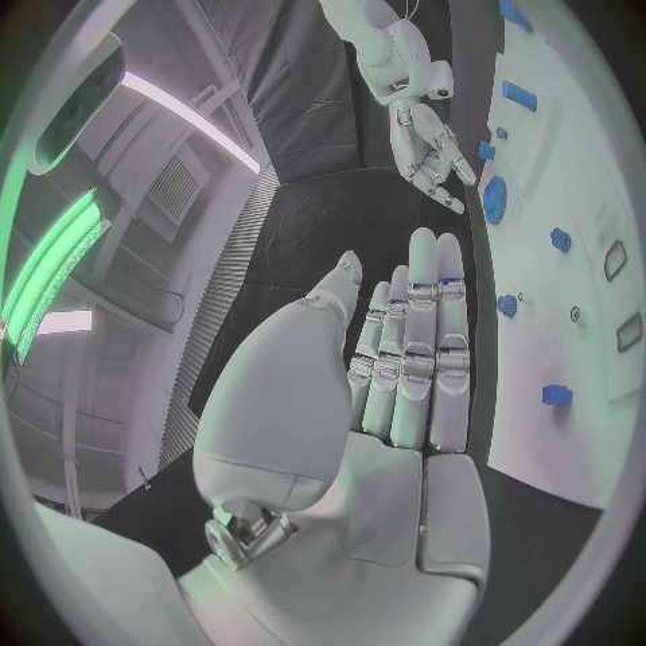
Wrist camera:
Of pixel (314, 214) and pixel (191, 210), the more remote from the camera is pixel (191, 210).
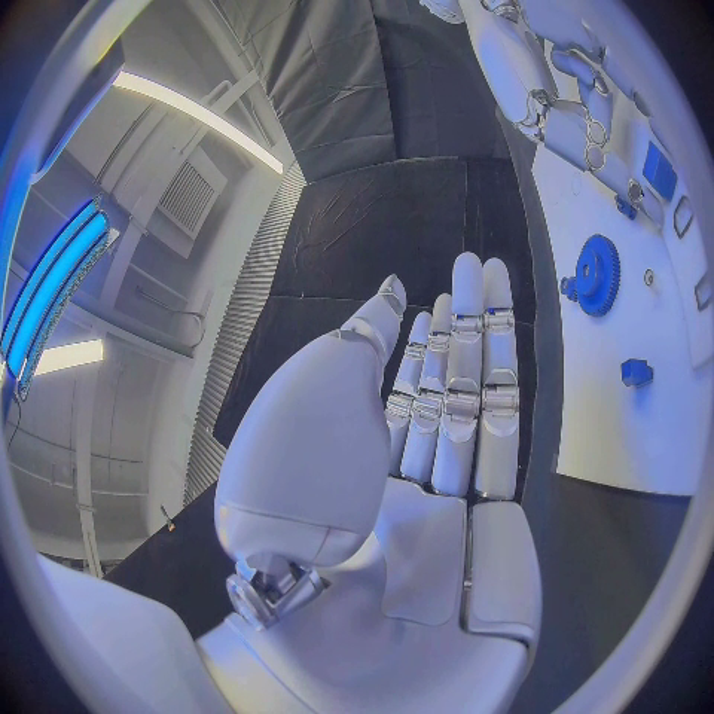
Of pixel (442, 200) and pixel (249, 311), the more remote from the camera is pixel (249, 311).
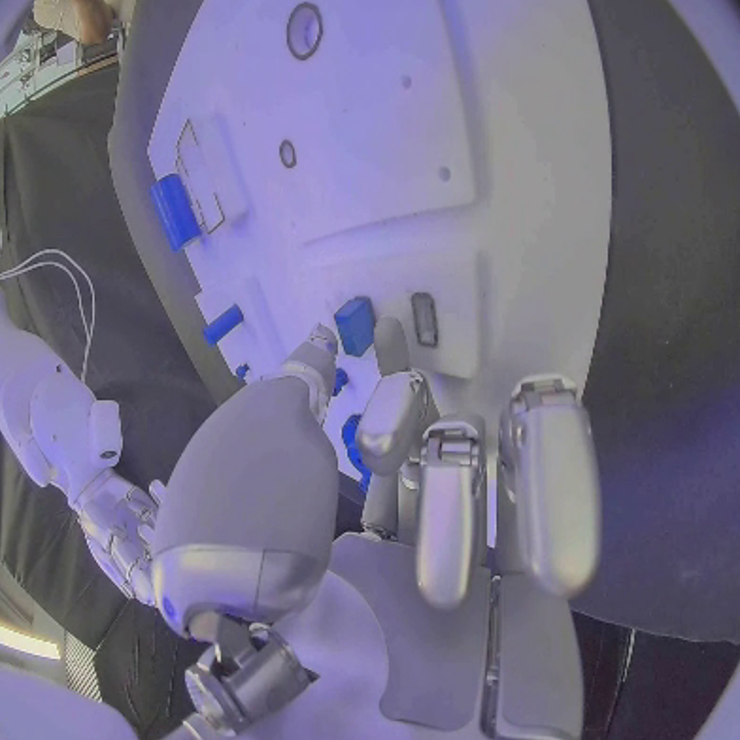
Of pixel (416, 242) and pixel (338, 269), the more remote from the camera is pixel (338, 269).
